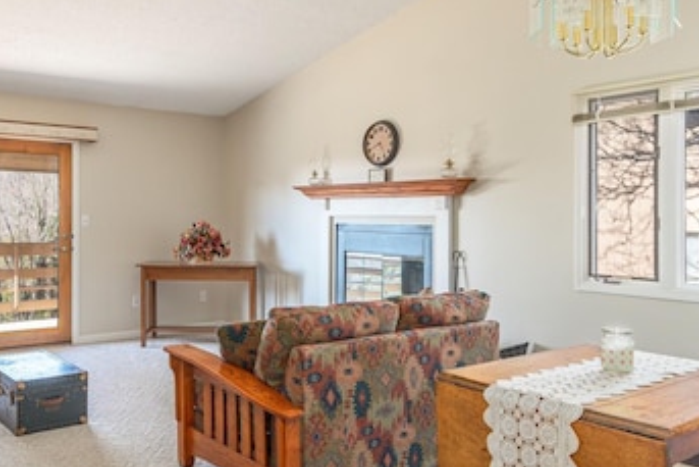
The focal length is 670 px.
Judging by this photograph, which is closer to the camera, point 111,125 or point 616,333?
point 616,333

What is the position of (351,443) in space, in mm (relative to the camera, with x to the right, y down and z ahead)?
(-1, 810, 2622)

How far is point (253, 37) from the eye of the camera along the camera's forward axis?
4.90m

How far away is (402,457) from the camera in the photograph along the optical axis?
9.21 ft

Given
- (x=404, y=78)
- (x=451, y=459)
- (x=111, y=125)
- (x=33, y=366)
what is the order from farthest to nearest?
(x=111, y=125) → (x=404, y=78) → (x=33, y=366) → (x=451, y=459)

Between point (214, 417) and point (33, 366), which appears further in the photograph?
point (33, 366)

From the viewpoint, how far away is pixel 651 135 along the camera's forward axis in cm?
381

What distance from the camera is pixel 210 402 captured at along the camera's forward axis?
2925 mm

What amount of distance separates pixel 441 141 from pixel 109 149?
9.99 ft

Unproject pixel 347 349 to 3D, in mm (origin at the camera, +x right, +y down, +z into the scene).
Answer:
(-16, 440, 2564)

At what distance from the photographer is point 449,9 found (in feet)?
14.9

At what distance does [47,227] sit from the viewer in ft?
18.2

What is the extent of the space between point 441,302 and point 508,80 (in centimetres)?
187

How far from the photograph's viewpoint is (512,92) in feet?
13.9

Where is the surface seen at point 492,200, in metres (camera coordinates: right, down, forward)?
(0.89, -0.21, 4.38)

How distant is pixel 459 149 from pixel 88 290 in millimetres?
3450

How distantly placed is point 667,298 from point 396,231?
6.09 feet

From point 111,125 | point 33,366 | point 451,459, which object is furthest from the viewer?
point 111,125

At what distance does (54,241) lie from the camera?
558 cm

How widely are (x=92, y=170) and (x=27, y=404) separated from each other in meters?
2.85

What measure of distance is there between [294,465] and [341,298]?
3042 mm

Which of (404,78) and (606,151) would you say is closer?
(606,151)

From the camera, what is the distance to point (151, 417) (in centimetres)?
377
